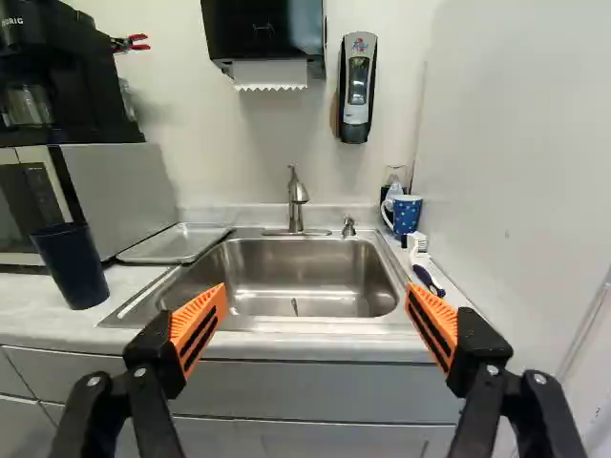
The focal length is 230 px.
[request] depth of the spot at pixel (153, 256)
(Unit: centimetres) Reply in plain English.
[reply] Maybe 68.4 centimetres.
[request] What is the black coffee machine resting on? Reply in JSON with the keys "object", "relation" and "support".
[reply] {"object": "black coffee machine", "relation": "on", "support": "microwave"}
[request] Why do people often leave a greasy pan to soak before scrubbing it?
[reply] Soaking loosens stuck-on food and grease, so the pan is easier to clean.
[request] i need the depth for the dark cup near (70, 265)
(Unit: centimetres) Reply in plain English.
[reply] Roughly 43.0 centimetres from the viewpoint.
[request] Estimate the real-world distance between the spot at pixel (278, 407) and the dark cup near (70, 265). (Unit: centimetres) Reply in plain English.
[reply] Estimated: 48.7 centimetres.
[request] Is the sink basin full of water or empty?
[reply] Empty
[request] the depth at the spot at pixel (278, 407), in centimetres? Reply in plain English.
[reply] 43.5 centimetres from the camera.
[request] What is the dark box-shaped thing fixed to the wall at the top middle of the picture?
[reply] A paper towel dispenser
